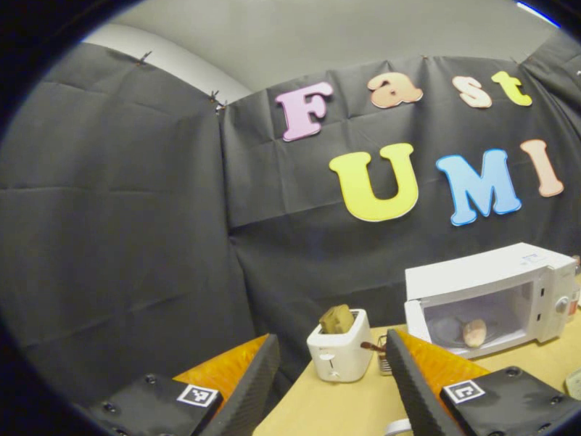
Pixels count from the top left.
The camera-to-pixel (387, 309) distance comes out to 78 cm.
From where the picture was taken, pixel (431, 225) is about 77 cm away.
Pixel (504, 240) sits 64 cm from the camera.
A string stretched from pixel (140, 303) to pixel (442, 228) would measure 111 cm.
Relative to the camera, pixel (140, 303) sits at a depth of 57 cm.
